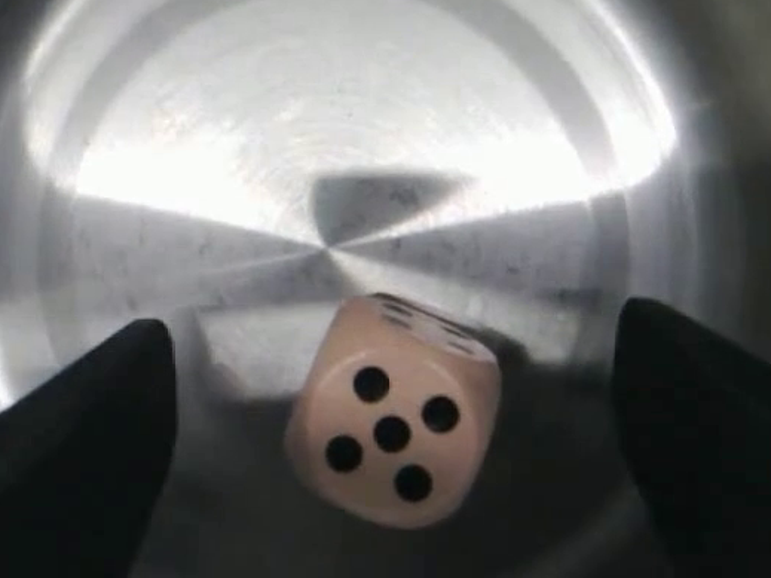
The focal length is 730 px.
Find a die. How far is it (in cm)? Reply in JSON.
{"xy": [389, 428], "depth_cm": 11.0}
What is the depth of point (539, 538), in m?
0.134
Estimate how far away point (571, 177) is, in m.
0.137
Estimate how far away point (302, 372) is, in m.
0.140
